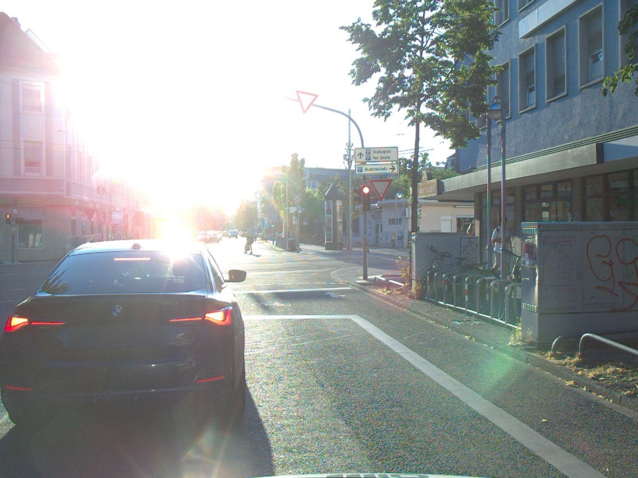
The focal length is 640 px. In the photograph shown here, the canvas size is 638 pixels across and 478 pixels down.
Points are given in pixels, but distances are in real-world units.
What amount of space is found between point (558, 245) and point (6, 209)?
38.0 meters

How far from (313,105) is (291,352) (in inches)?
565

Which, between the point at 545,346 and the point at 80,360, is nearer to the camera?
the point at 80,360

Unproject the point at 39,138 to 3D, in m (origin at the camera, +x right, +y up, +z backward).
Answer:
(-17.26, 5.95, -40.49)

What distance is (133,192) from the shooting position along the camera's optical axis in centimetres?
6807

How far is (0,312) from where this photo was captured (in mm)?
14215

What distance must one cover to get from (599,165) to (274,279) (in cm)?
1188

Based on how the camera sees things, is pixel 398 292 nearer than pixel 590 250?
No

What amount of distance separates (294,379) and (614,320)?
13881 mm

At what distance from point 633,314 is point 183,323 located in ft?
22.5

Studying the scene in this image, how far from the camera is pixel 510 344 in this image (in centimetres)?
873

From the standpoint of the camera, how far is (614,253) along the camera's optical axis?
8.87m

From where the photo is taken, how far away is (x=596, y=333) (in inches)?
322

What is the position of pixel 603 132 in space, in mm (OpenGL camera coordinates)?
(7037, 2519, -15648)

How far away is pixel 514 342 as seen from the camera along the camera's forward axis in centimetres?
882

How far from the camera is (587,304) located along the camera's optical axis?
882 centimetres

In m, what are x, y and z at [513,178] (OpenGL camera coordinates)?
(5.35, 1.58, -17.51)

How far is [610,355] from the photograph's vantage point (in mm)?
7669

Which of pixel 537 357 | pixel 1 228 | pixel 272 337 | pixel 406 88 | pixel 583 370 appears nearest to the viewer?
pixel 583 370

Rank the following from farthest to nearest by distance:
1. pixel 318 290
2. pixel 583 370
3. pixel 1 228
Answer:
pixel 1 228 > pixel 318 290 > pixel 583 370

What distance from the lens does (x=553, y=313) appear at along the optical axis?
8754 millimetres

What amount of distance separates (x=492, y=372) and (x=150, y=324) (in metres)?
4.29

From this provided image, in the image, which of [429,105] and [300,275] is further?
[300,275]
